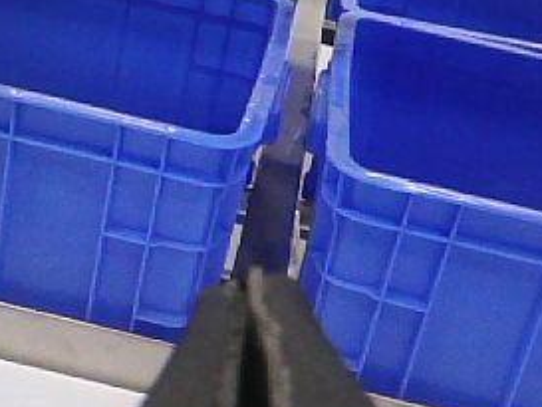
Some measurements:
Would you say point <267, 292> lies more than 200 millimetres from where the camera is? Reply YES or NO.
NO
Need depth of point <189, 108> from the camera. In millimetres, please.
Somewhere near 881 millimetres.
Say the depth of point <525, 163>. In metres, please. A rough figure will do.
About 0.89 metres.
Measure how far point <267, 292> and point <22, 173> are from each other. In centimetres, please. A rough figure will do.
My estimate is 50 centimetres.
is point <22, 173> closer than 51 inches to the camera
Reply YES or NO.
YES
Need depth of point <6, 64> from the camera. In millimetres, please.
Estimated at 879 millimetres.
